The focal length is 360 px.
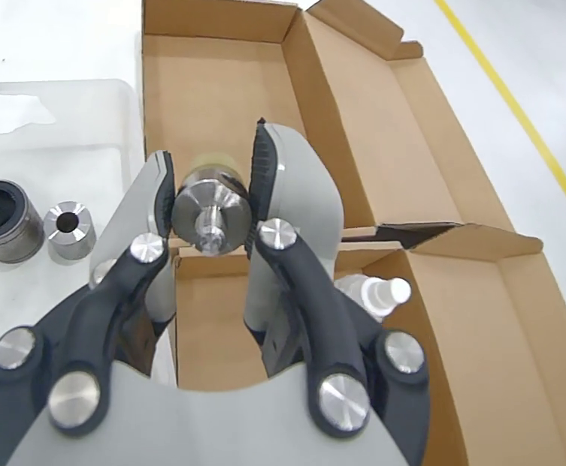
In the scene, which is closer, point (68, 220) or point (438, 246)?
point (68, 220)

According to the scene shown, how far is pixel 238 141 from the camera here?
419 mm

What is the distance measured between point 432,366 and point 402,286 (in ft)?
0.407

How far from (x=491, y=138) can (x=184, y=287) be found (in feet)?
5.424

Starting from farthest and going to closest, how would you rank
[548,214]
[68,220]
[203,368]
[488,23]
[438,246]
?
[488,23]
[548,214]
[438,246]
[203,368]
[68,220]

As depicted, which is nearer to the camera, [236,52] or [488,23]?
[236,52]

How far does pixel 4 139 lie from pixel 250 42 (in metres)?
0.342

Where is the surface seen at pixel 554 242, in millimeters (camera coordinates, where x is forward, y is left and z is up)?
(1505, -1030, -33)

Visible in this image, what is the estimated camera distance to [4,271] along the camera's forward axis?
0.297 metres

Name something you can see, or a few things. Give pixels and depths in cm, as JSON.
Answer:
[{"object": "brown box", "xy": [207, 102], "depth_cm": 42.1}]

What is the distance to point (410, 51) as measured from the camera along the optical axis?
1.893ft

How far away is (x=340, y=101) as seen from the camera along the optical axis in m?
0.410

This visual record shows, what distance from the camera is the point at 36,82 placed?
0.256 metres

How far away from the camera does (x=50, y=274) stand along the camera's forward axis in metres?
0.312

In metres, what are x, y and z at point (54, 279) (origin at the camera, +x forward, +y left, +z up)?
(0.312, 0.207, -0.046)

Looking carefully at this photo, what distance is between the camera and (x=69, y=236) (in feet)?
0.918

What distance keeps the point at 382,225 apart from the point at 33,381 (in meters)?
0.333

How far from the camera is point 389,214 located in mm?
385
